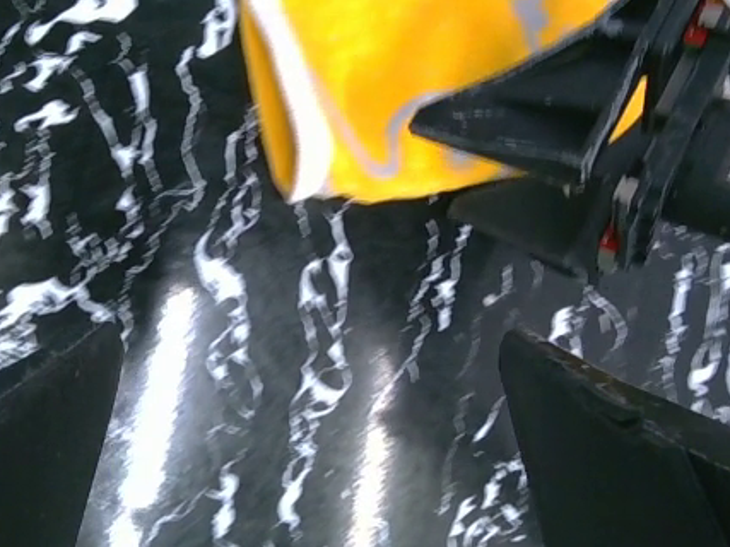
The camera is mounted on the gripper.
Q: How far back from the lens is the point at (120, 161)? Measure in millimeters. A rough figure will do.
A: ~286 mm
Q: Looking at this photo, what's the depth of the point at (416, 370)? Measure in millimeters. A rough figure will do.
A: ~363 mm
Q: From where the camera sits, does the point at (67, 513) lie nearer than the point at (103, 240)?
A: Yes
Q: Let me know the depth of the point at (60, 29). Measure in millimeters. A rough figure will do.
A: ~272 mm
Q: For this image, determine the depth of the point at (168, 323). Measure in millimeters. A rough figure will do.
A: ~299 mm
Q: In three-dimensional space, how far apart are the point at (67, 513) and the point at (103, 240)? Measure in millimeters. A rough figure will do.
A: ~188 mm
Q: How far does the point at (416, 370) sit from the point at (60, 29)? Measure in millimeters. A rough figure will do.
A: ~239 mm
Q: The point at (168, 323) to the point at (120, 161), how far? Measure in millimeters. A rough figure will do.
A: ~76 mm
